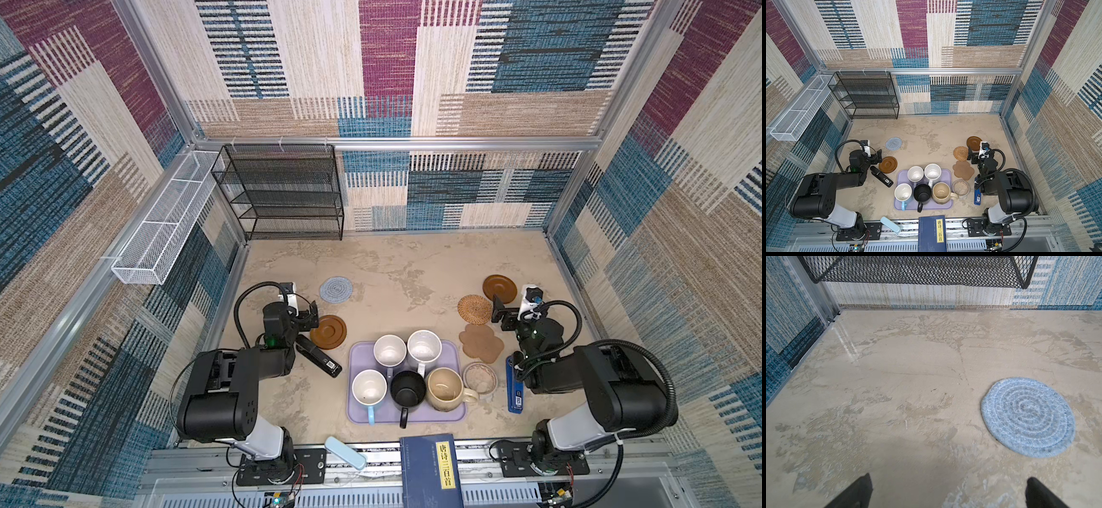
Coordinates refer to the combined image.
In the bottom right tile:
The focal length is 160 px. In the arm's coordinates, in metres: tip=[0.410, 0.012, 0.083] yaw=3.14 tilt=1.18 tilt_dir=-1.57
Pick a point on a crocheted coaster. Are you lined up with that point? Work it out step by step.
Crocheted coaster: pixel (1028, 416)
Where the gripper would land if lowered straight down: (946, 506)
Gap right in the image ≈ 0.098 m
Gap up in the image ≈ 0.082 m
Image right, in the arm's axes = (cos(yaw), sin(yaw)) = (cos(3.14), sin(3.14)) = (-1.000, 0.002)
Image up, in the arm's axes = (-sin(yaw), cos(yaw)) = (-0.002, -1.000)
Move = gap right × image right + gap up × image up = 0.098 × (-1.000, 0.002) + 0.082 × (-0.002, -1.000) = (-0.098, -0.082) m
New position = tip + move = (0.410, 0.012) + (-0.098, -0.082) = (0.312, -0.070) m
Length of the move = √((-0.098)² + (-0.082)²) = 0.128 m
Lined up (within 0.02 m)? 0.128 ≥ 0.02, so no
